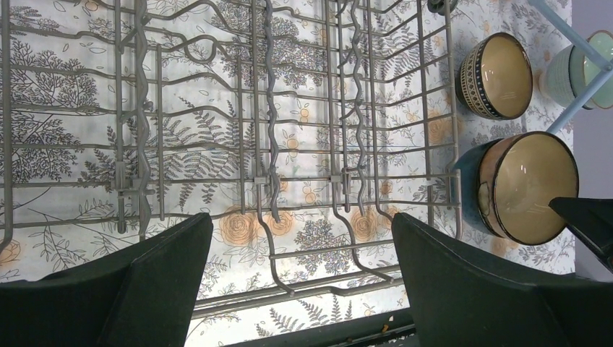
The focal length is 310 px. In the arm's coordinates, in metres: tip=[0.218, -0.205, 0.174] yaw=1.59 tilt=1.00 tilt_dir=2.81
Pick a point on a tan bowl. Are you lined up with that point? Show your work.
Tan bowl: pixel (494, 75)
Going straight down, the gripper lands at: (225, 202)
Error right in the picture ~ 0.367 m
Error up in the picture ~ 0.173 m
Picture right, in the arm's axes = (cos(yaw), sin(yaw)) = (cos(1.59), sin(1.59)) = (-0.019, 1.000)
Picture up, in the arm's axes = (-sin(yaw), cos(yaw)) = (-1.000, -0.019)
Move = error right * picture right + error up * picture up = 0.367 * (-0.019, 1.000) + 0.173 * (-1.000, -0.019) = (-0.180, 0.364) m
Goal = tip + move = (0.218, -0.205) + (-0.180, 0.364) = (0.038, 0.159) m
Distance to move = sqrt((-0.180)**2 + 0.364**2) = 0.406 m
Lined up (within 0.02 m)? 0.406 >= 0.02, so no
